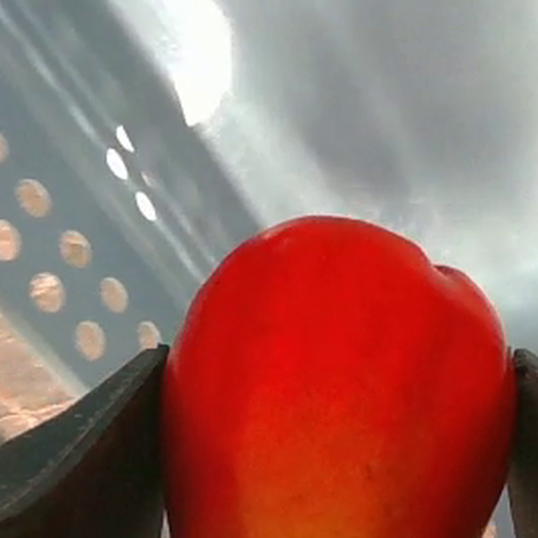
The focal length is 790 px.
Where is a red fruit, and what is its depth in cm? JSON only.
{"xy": [341, 373], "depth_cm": 10.9}
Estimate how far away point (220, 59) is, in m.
0.17
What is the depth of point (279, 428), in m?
0.11
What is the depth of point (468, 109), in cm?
17.7
